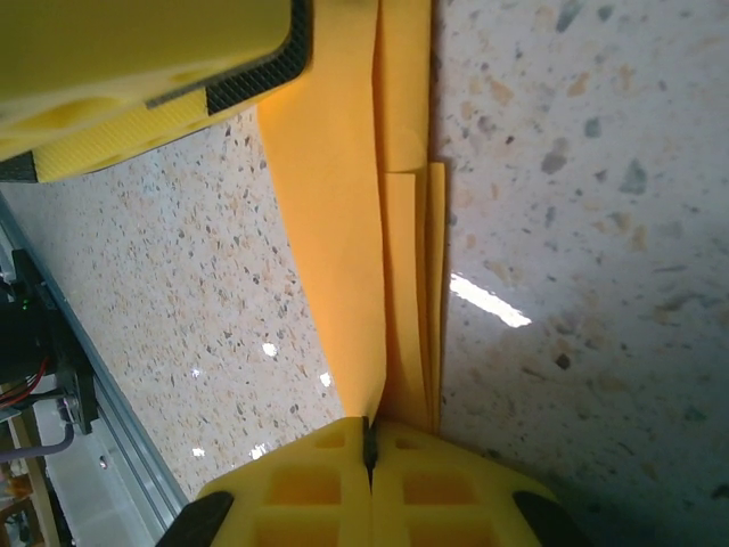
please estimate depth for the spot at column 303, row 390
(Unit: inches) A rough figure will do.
4 in

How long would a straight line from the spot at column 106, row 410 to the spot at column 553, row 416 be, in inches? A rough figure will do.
13 in

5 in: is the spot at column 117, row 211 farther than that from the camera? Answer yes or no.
yes

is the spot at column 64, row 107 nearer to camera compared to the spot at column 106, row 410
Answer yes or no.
yes

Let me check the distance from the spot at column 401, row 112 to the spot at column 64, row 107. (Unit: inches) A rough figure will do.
2 in

